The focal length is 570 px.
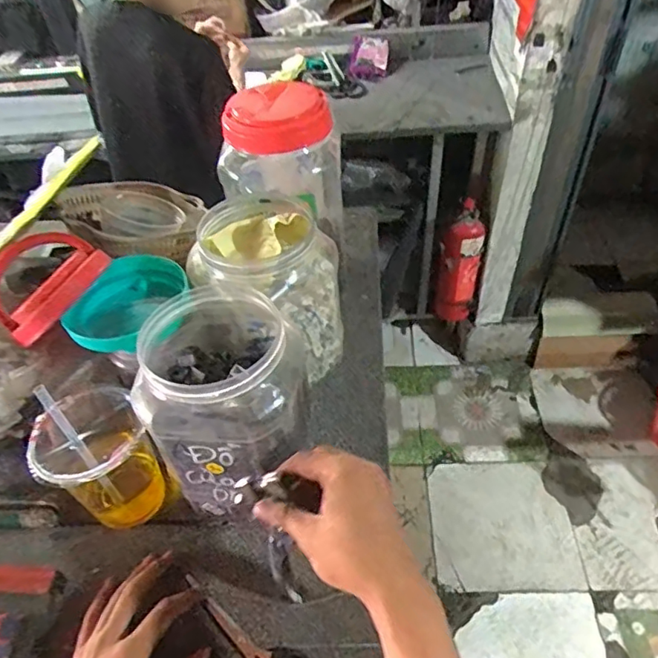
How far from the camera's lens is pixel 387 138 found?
1692 millimetres

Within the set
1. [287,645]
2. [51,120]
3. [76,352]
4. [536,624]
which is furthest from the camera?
[536,624]

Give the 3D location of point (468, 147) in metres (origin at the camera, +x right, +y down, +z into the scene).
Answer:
(0.406, -0.527, 1.659)

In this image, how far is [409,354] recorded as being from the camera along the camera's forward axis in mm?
2197

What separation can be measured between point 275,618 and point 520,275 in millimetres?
1549

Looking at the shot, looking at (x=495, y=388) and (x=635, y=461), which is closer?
(x=635, y=461)

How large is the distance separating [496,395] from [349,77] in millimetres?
1184

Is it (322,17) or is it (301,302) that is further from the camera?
(322,17)

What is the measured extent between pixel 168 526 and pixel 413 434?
1419 mm

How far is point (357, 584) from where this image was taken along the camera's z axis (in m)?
0.409

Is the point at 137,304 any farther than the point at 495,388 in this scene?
No

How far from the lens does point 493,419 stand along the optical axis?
6.537ft

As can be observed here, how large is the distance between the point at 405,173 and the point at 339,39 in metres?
0.456

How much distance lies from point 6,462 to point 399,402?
1.540m

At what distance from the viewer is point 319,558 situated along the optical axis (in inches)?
16.77

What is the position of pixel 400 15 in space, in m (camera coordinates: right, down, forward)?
(0.221, -0.965, 1.762)

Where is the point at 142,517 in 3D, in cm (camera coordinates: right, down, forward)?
(-20.5, 20.7, 62.9)

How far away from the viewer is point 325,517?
1.436 ft

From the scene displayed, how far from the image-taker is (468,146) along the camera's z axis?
1654 millimetres

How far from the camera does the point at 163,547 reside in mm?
606

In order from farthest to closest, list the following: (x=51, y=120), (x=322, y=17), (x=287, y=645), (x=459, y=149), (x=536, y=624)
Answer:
1. (x=322, y=17)
2. (x=459, y=149)
3. (x=536, y=624)
4. (x=51, y=120)
5. (x=287, y=645)

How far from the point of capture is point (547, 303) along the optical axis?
6.474 ft

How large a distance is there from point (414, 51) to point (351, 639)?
5.762 ft
